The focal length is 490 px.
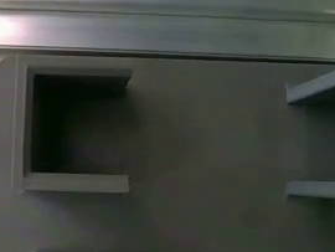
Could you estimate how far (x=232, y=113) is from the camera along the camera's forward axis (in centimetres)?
18.5

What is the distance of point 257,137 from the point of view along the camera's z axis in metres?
0.19

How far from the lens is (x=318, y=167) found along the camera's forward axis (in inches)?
7.45

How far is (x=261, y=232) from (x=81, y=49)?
9.4 centimetres

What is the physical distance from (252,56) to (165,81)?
36 mm

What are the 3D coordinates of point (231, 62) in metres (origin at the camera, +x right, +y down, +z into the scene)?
(0.022, -0.023, 0.188)

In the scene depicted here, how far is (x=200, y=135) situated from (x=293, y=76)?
0.04 metres

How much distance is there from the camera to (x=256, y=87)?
18.8cm

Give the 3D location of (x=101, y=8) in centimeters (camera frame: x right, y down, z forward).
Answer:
(-2.5, -4.5, 18.8)

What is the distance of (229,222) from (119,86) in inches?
2.52

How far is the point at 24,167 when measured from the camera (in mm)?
133

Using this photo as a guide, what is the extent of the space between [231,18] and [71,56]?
0.06 m

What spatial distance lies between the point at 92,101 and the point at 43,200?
0.04 meters

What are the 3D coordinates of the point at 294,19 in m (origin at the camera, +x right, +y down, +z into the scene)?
(0.047, -0.040, 0.200)

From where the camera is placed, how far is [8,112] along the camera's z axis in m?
0.17

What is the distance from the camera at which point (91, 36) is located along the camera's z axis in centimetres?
18.6

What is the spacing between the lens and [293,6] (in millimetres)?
201

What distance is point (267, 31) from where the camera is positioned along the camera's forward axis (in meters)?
0.20
